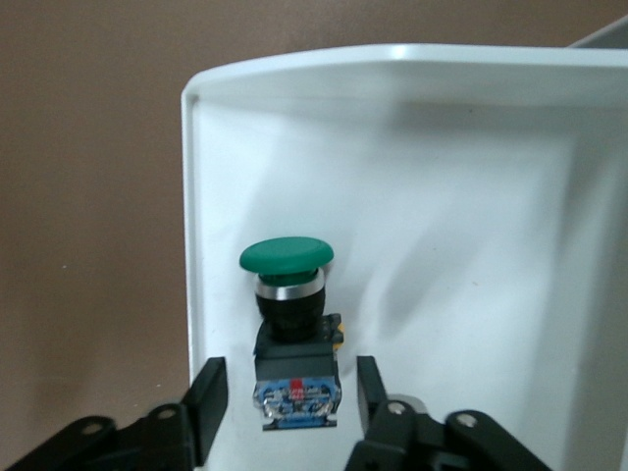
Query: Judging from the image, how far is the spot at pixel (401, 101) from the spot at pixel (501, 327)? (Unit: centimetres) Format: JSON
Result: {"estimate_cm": 9.7}
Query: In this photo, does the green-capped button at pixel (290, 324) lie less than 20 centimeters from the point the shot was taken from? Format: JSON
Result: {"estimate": true}
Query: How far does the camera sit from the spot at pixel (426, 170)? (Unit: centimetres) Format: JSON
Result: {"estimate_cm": 14.0}
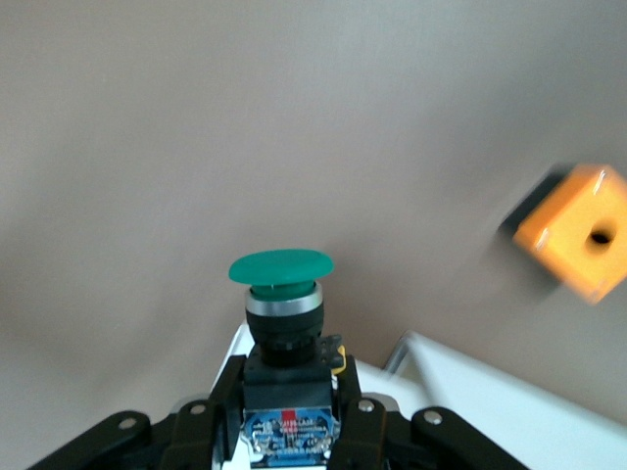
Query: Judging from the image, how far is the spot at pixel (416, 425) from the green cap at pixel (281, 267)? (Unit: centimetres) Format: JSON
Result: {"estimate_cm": 6.4}
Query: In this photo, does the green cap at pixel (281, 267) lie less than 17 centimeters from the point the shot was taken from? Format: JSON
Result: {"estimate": true}
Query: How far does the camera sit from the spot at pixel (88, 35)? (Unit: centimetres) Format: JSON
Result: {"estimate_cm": 32.4}
